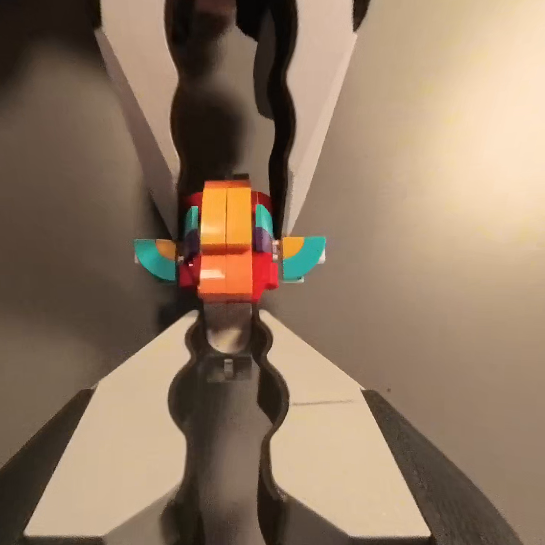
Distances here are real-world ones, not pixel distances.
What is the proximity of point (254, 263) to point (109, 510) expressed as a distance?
0.087 meters

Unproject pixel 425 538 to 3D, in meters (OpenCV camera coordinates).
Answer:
(0.025, 0.043, 0.059)

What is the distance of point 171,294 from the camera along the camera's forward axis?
16.8 cm

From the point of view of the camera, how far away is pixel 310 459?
7.3 cm

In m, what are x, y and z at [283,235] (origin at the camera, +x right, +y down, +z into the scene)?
(0.003, -0.011, 0.151)

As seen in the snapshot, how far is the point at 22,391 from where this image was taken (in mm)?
149

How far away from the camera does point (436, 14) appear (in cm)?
22.5

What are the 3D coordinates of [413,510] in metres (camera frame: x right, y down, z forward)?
(0.024, 0.041, 0.064)

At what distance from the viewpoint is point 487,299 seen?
0.173 meters

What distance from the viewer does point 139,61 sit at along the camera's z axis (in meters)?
0.128

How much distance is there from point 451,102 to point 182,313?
15.5 cm

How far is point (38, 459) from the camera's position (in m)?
0.067

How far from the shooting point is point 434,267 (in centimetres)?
17.7

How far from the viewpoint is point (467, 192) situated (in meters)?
0.191

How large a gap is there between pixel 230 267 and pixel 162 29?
0.071 metres
